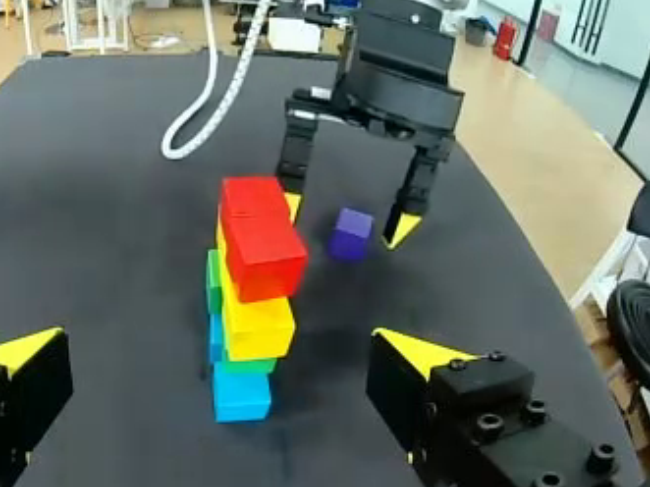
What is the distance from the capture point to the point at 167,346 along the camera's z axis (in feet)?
0.860

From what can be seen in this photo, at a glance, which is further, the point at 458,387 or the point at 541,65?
the point at 541,65

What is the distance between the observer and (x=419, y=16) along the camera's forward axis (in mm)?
242

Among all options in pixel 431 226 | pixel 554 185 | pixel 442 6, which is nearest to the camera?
pixel 442 6

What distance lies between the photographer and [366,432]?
0.825ft

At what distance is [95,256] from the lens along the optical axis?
0.298 m

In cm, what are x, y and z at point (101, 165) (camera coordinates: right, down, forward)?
(-22.7, -7.7, 37.6)

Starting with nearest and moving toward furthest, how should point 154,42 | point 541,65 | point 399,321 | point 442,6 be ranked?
point 442,6 → point 399,321 → point 154,42 → point 541,65

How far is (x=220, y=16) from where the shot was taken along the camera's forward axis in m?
3.202

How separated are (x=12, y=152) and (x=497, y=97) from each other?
130.36 inches

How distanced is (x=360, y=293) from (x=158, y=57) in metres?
0.517

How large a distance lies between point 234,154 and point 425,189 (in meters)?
0.214

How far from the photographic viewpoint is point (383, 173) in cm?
46.5

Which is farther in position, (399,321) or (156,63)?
(156,63)

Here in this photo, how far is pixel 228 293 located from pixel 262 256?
1.34 inches

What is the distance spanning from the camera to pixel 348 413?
25.9cm

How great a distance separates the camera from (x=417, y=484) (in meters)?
0.230

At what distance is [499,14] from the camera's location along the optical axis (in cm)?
411.2

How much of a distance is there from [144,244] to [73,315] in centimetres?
8.8

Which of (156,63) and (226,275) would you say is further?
(156,63)

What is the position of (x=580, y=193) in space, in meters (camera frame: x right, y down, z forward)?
(1.561, -0.235, 2.154)

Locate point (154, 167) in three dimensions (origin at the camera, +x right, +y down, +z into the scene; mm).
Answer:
(-173, -76, 393)

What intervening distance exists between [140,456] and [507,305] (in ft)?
1.043
